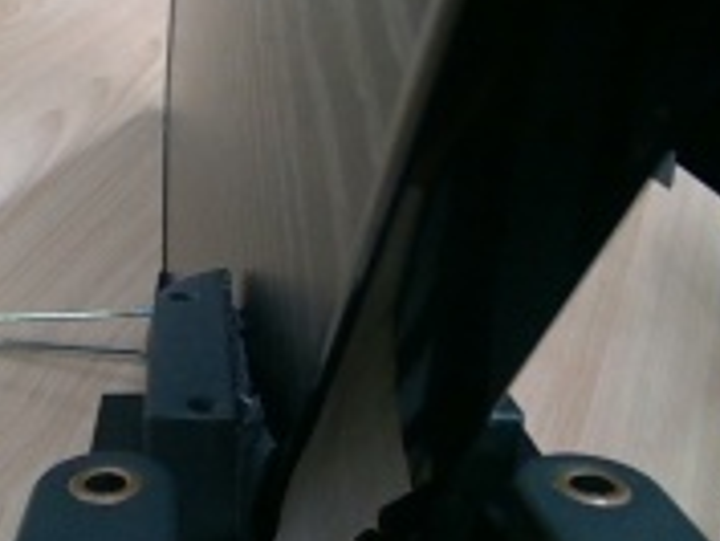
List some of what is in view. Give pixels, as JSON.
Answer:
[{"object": "thin bent metal wire", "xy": [42, 331]}]

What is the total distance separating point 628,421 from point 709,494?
1.94 inches

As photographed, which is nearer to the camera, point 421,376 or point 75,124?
point 421,376

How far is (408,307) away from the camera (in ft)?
0.213

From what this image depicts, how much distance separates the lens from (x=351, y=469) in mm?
77

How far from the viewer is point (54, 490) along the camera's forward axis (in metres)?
0.071

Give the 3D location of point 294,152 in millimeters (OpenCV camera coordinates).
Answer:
(-7, -12, 89)

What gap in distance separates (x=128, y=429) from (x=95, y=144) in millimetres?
295

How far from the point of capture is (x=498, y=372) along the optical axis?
0.067 meters

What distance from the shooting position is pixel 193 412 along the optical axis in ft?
0.273

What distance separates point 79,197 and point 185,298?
0.818ft

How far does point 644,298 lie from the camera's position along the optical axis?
20.19 inches

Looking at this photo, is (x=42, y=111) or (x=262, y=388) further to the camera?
(x=42, y=111)

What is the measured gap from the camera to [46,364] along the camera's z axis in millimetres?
288

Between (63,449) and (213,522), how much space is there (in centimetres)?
21.3

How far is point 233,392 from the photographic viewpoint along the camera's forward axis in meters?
0.087

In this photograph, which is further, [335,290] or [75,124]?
[75,124]

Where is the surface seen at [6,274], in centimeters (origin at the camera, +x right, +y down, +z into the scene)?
(-12.7, 0.1, 30.2)
